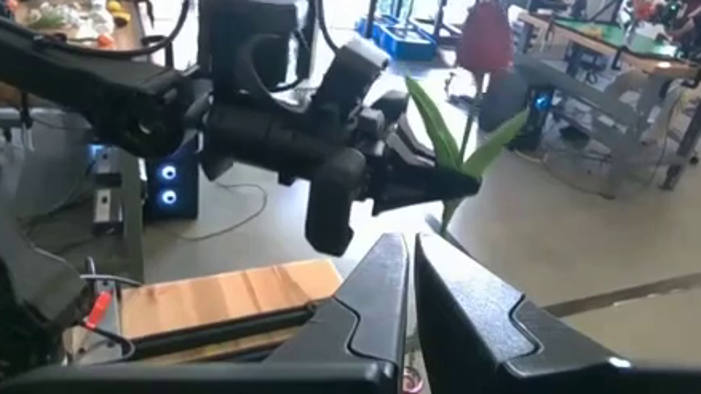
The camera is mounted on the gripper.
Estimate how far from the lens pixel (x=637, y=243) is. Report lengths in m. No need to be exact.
~2.7 meters

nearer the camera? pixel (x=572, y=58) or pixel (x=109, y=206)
Pixel (x=109, y=206)

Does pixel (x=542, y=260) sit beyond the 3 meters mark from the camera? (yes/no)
No

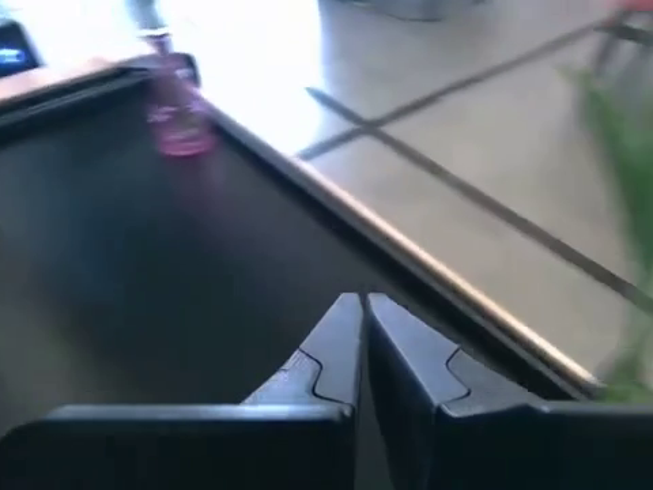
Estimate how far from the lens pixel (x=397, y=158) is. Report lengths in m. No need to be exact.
~1.9 meters

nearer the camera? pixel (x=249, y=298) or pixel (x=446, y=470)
Pixel (x=446, y=470)

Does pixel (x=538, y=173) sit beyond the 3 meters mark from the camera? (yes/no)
No

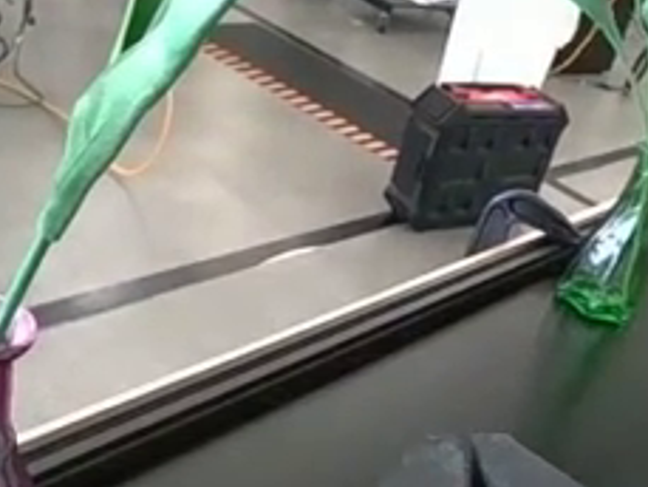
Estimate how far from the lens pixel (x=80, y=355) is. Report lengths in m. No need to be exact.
~1.8 meters

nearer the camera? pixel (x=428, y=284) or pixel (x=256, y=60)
Pixel (x=428, y=284)

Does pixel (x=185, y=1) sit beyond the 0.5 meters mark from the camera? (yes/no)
No

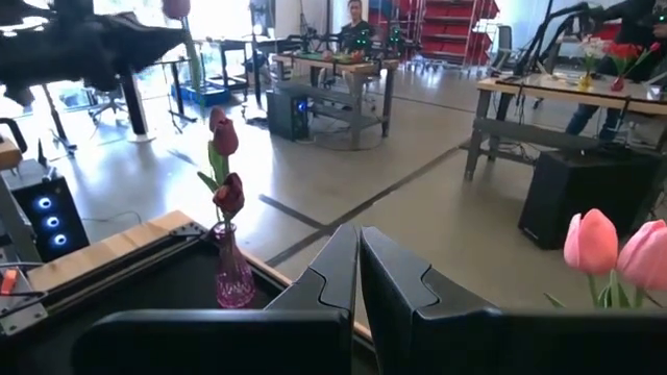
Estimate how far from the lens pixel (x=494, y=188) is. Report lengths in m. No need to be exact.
~2.8 meters

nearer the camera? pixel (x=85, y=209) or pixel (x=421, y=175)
Pixel (x=85, y=209)

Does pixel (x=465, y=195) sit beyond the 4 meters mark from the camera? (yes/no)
No

